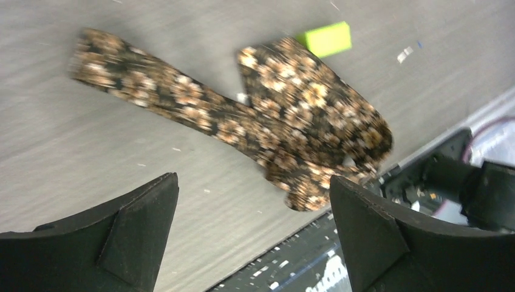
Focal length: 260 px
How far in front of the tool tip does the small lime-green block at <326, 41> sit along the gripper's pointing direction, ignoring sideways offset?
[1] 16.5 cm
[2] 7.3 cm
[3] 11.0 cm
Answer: [1]
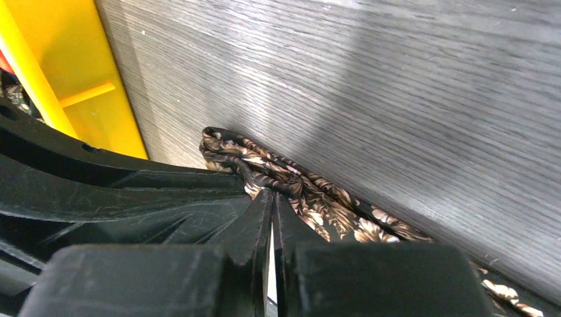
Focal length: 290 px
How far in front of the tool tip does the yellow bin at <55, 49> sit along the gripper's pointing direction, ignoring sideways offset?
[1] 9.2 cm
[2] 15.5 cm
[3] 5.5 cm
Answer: [1]
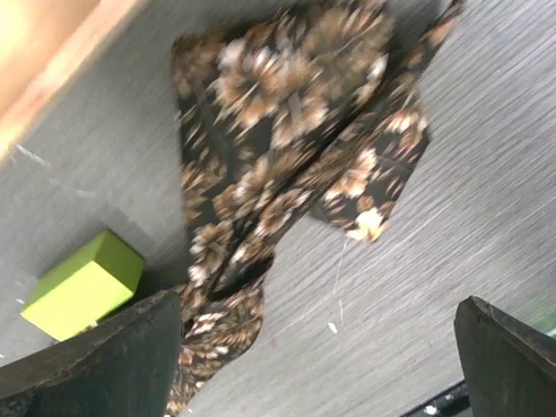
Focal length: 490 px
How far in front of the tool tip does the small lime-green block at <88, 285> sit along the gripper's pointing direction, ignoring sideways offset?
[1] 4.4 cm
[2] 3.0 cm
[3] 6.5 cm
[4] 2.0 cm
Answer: [1]
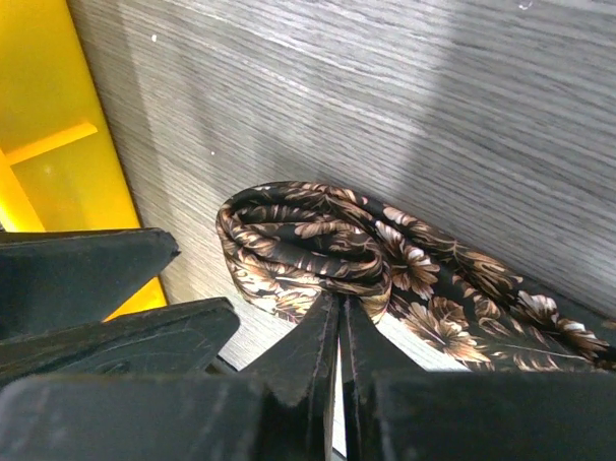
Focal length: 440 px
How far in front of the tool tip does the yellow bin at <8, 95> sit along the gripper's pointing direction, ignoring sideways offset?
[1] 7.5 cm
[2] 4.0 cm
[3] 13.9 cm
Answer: [1]
